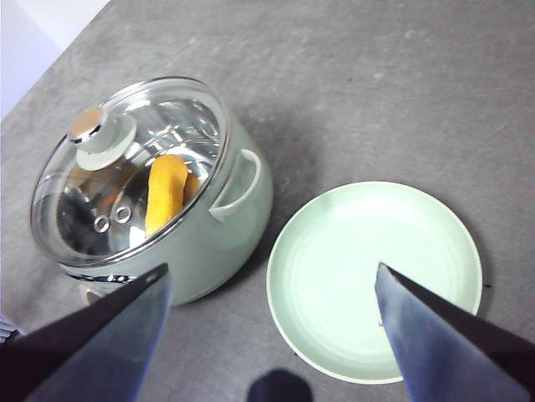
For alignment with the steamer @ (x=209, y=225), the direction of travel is left.
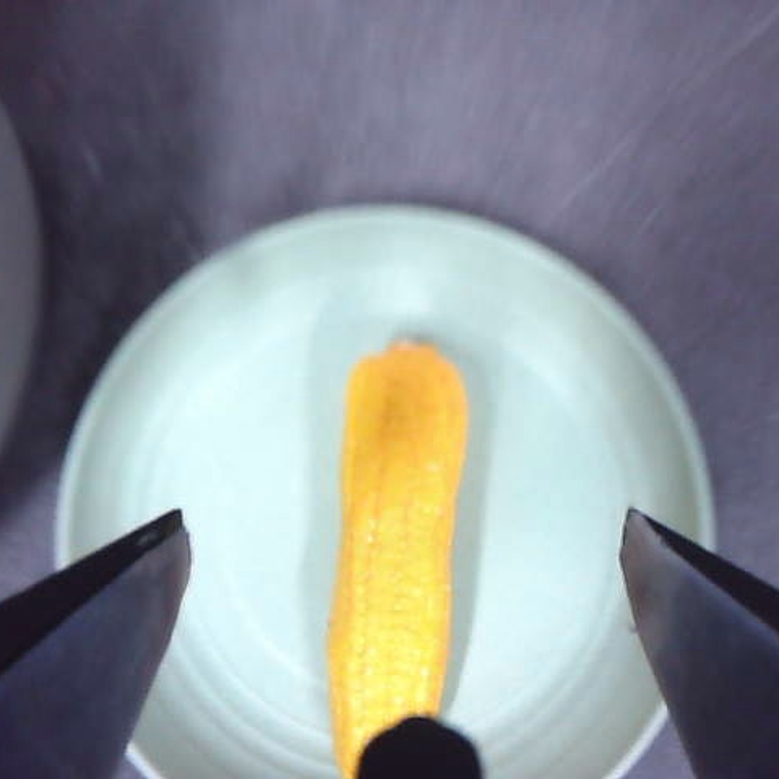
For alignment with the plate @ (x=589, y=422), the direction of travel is right.
